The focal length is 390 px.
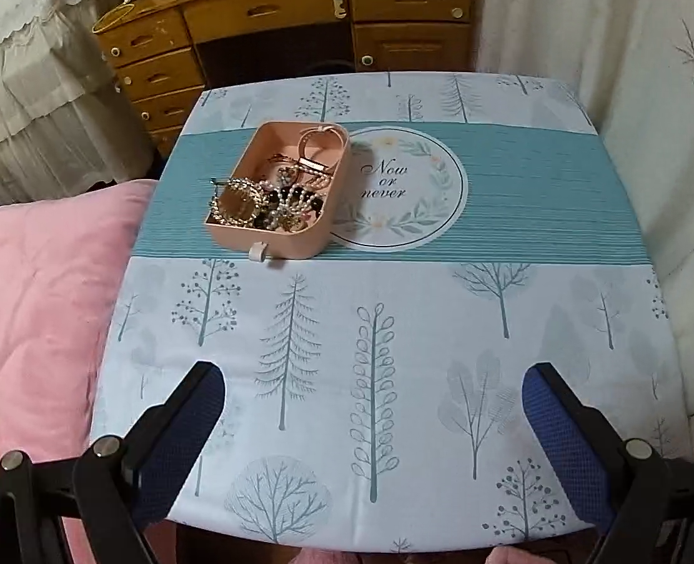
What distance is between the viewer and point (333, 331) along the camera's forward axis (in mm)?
380

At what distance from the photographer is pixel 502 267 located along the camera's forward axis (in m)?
0.389

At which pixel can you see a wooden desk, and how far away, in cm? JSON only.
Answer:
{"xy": [297, 20], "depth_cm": 89.6}

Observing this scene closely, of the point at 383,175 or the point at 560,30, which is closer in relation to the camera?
the point at 383,175

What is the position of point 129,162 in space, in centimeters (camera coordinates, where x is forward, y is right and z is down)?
(131.2, -87.8, -46.2)

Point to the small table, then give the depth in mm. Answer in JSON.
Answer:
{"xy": [496, 276], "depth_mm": 385}

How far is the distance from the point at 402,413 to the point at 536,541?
0.185 metres

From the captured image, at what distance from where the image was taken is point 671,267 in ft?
1.126

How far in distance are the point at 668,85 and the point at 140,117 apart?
5.353ft

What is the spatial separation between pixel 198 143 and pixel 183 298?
26.9 centimetres

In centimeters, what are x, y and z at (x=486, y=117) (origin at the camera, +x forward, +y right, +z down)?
(50.1, 20.3, -24.0)

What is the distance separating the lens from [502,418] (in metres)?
0.319

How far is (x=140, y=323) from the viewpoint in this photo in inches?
16.11

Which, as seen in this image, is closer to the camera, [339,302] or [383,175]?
[339,302]

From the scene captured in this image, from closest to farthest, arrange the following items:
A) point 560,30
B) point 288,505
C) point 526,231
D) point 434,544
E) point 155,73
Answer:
point 434,544
point 288,505
point 526,231
point 560,30
point 155,73

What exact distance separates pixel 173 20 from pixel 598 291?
4.063 feet

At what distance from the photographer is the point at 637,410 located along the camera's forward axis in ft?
0.963

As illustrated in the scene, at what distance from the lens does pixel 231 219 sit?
0.417 metres

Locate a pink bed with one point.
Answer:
(9, 313)

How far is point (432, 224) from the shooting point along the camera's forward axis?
42.4 centimetres

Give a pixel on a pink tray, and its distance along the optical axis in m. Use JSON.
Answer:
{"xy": [325, 229], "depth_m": 0.410}
